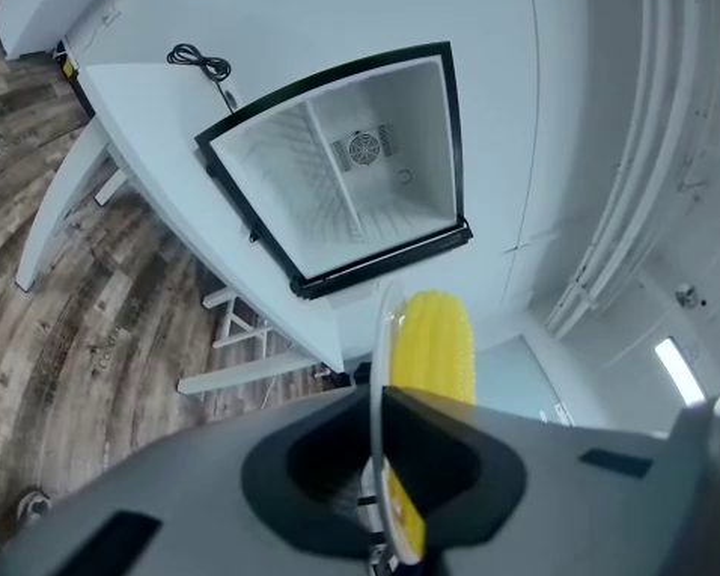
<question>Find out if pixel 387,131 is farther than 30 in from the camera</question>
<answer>no</answer>
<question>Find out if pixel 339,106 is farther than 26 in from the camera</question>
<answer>no</answer>
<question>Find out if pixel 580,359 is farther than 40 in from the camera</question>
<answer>yes</answer>
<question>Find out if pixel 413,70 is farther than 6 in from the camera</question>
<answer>yes</answer>
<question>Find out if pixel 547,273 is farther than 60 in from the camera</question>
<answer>yes</answer>
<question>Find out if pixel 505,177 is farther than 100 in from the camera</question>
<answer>no</answer>
